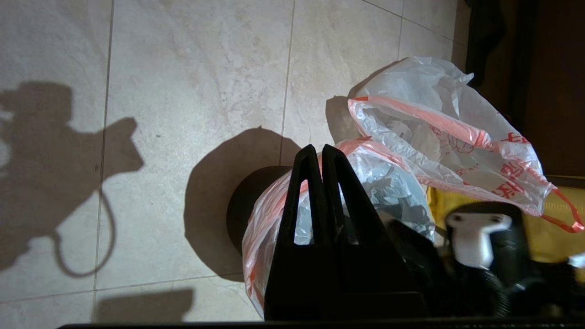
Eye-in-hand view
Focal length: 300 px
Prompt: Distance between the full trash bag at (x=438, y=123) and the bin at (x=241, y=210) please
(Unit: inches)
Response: It's about 14.5 in.

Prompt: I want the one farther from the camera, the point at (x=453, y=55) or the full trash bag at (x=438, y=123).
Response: The point at (x=453, y=55) is the more distant one.

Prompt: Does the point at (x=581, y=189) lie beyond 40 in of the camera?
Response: No

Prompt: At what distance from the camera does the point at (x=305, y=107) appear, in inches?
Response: Close to 24.5 in.

